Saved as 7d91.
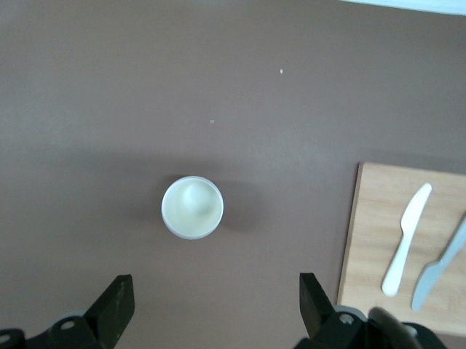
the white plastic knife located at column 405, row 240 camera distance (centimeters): 40.8
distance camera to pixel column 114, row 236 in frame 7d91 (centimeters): 42.9
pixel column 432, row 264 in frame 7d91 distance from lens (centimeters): 41.1
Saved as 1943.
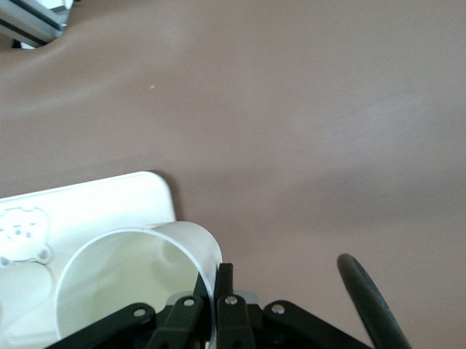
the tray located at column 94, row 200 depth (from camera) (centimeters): 37.6
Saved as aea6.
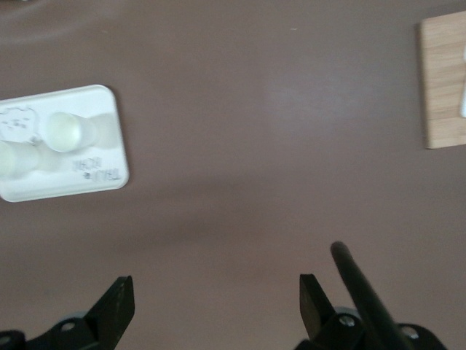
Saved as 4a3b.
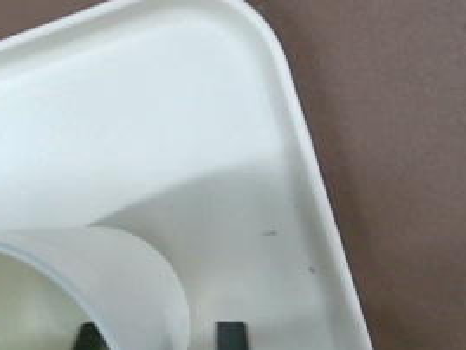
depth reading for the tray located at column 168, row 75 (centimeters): 20.2
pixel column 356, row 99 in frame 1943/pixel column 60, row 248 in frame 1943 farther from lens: pixel column 60, row 248 in frame 1943
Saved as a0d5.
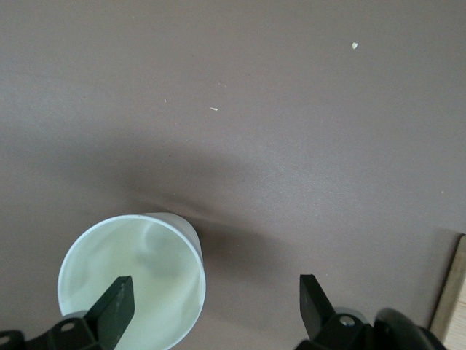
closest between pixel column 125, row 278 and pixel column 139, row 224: pixel column 125, row 278
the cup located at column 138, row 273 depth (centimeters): 21.6
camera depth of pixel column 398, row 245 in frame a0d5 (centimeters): 22.9
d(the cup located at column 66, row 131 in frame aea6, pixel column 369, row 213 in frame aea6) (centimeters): 62.1
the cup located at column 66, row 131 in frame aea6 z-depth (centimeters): 53.7
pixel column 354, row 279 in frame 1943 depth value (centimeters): 13.3
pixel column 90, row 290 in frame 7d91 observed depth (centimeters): 43.4
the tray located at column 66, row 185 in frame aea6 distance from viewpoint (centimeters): 62.1
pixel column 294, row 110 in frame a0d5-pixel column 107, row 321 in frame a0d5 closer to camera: pixel column 107, row 321 in frame a0d5
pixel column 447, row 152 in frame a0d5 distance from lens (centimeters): 23.0
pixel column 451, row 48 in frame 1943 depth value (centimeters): 31.7
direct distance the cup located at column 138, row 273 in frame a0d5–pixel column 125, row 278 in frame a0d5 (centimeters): 8.0
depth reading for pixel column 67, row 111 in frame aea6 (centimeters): 59.7
